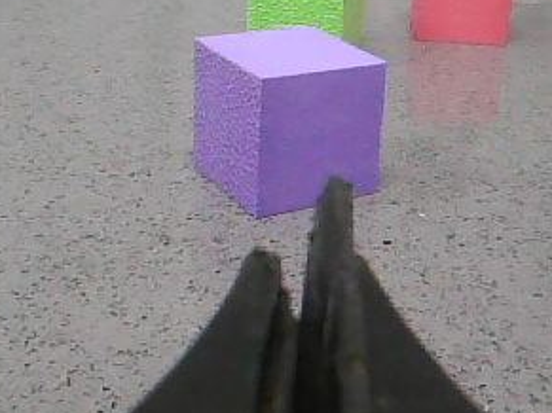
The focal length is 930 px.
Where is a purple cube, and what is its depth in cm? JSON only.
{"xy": [289, 99], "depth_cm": 35.9}
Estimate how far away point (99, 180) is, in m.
0.40
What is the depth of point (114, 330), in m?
0.29
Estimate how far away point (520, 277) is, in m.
0.34
